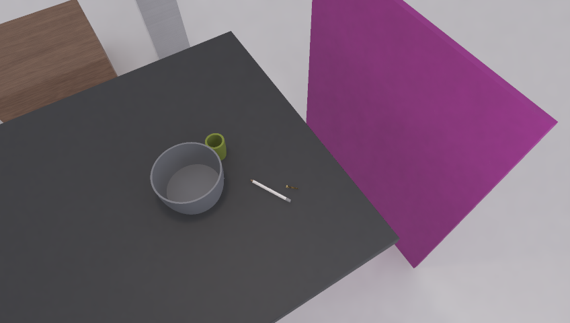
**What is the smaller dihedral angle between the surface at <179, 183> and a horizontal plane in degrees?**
0

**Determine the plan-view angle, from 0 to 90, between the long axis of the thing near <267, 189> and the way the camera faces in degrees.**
57

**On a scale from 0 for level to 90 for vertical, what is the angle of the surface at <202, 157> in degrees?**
80

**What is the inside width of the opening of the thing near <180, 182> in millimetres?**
151

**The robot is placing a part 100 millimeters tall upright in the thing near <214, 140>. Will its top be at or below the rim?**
No

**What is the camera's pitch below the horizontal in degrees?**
58

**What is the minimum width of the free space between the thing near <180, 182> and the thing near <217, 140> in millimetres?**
9

